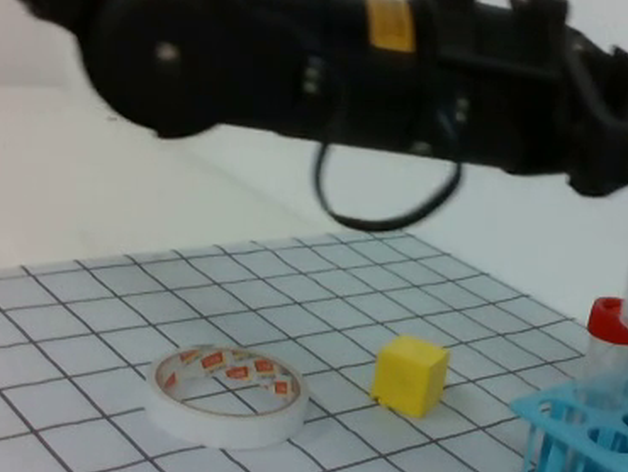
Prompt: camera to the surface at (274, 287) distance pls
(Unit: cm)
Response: Around 77.4 centimeters.

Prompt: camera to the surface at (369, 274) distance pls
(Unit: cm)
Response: Around 83.7 centimeters.

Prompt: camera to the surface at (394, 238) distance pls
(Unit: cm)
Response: Around 93.4 centimeters.

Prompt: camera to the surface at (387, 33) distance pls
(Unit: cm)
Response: Around 39.3 centimeters.

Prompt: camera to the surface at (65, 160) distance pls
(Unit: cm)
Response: Around 111.2 centimeters.

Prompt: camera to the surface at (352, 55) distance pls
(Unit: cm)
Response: Around 38.6 centimeters.

